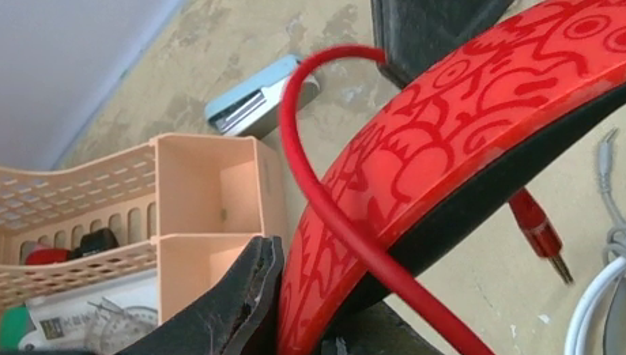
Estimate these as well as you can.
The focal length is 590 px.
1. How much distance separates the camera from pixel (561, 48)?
7.4 centimeters
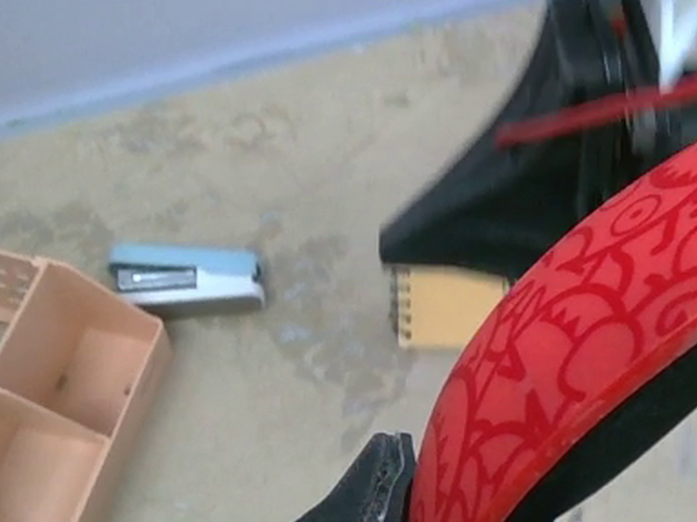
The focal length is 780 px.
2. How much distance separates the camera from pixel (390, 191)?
64.4 centimeters
